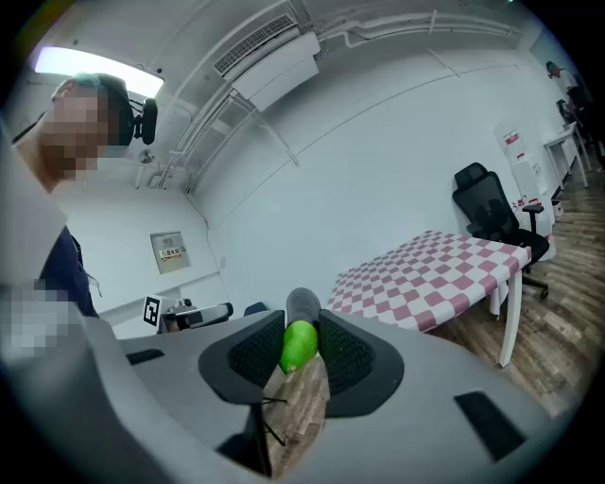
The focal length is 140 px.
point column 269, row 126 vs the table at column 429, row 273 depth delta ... 0.94m
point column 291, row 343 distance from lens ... 0.09m
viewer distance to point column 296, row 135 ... 1.44m
